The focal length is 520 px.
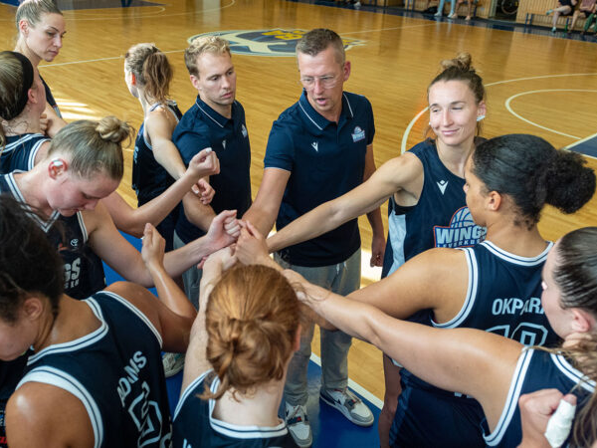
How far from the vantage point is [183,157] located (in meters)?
2.94

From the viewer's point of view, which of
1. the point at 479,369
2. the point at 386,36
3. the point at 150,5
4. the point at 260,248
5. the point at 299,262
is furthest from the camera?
the point at 150,5

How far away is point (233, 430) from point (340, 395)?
76.3 inches

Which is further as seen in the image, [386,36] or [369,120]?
[386,36]

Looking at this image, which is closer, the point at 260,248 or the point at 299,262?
the point at 260,248

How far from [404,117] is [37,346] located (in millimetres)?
7551

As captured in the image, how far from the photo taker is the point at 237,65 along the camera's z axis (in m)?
11.0

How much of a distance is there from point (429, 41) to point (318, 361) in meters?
12.9

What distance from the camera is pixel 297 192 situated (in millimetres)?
2889

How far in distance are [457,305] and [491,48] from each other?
13608mm

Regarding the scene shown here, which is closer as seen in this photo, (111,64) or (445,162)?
(445,162)

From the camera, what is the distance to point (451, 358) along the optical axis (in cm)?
148

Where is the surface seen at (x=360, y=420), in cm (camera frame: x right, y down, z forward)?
(35, 112, 297)

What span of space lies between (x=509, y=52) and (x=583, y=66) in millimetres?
1805

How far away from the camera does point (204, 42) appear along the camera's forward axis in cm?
298

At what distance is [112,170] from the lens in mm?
1877

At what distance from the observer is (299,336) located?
4.41 feet

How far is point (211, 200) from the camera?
9.83 feet

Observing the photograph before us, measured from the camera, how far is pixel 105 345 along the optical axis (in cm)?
143

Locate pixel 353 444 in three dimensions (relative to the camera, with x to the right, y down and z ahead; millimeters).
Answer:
(301, 1209, 2861)

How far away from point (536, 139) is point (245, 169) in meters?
1.73

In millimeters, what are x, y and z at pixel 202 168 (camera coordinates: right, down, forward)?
(-460, -264, 2455)

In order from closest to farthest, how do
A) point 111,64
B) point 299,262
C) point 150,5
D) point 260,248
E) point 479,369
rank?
point 479,369, point 260,248, point 299,262, point 111,64, point 150,5
